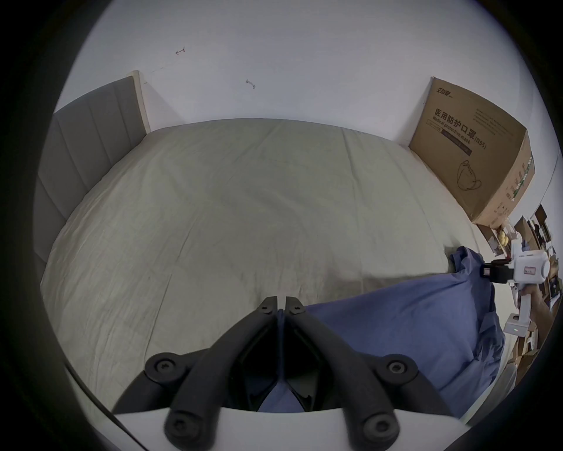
Question: Range to the surface at (389, 330)? [metres] Number only.
Answer: 0.166

Question: Depth-wise, which is further back, the surface at (213, 172) or the surface at (197, 347)?
Answer: surface at (213, 172)

Question: How far away does the surface at (395, 331) sit from the point where this was shot? [metres] Number only.
Answer: 0.165

Question: Depth estimate for the surface at (387, 333), please. [metres] Number only.
Answer: 0.164

Question: how far away is the surface at (263, 190) from the camera in this shot
[metres] Number only.
Answer: 0.338

Question: If I'm looking through this camera, how far away is the surface at (285, 210)? [metres] Number only.
Answer: 0.307

Question: How far apart are the surface at (213, 172) and the surface at (395, 331) in real space, point to point? [metres] Number only.
Answer: 0.473

Question: I'd like to know the distance between the surface at (389, 330) and the surface at (263, 190). [metres] Number only.
Answer: 0.333

